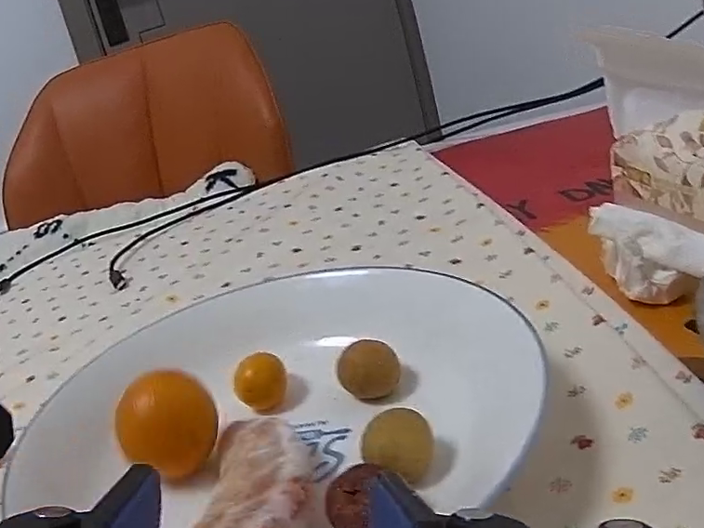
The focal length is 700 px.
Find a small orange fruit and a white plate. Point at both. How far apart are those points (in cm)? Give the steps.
Small orange fruit: at (166, 413), depth ≈ 27.1 cm
White plate: at (471, 358), depth ≈ 26.5 cm
Difference in the image plane ≈ 12.2 cm
Depth difference = 27.1 − 26.5 = 0.6 cm
Distance = √(difference in the image plane² + depth difference²) = √(12.2² + 0.6²) = 12.2 cm
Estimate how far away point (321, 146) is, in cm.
186.6
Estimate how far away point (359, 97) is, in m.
1.826
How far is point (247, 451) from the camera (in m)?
0.257
